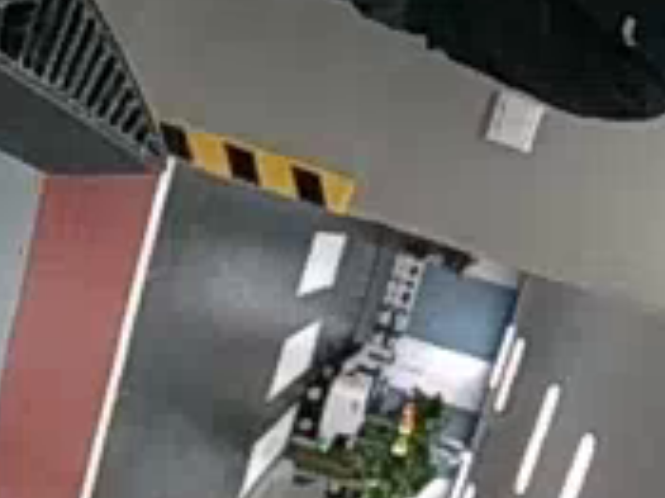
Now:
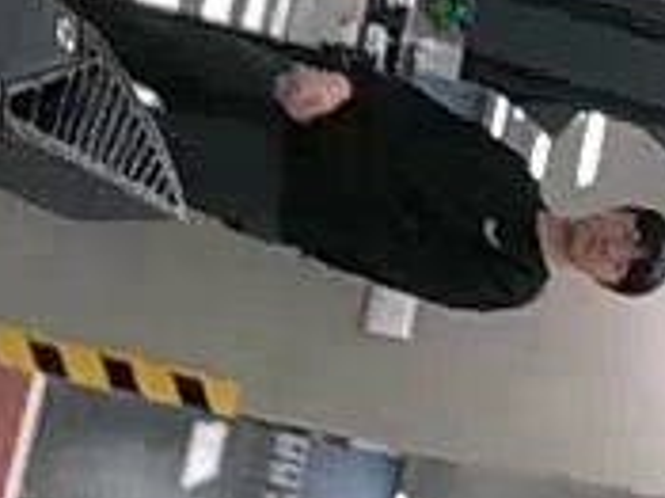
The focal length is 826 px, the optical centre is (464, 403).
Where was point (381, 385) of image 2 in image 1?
[497, 199]
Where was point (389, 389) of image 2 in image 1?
[504, 203]
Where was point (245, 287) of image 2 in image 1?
[368, 82]
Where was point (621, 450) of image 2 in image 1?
out of view
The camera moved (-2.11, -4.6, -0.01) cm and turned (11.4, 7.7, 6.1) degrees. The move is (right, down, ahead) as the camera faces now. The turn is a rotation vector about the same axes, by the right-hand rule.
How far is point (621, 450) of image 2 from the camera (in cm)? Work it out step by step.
Same point in image 1: out of view, so can't triangulate
Depth by eye: about 235.1 cm
